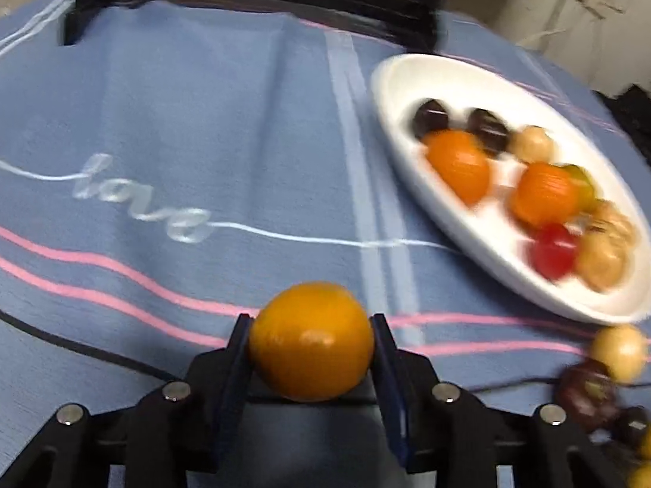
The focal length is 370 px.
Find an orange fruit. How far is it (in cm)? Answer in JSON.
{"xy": [311, 339], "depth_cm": 9.3}
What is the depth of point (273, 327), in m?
0.098
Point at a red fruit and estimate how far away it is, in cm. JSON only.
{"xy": [553, 253], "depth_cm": 16.1}
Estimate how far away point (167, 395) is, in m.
0.074
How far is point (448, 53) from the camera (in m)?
0.361
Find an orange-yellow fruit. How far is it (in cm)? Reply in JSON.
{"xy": [546, 191], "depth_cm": 17.4}
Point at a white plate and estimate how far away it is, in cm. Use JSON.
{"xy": [500, 94], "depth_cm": 28.7}
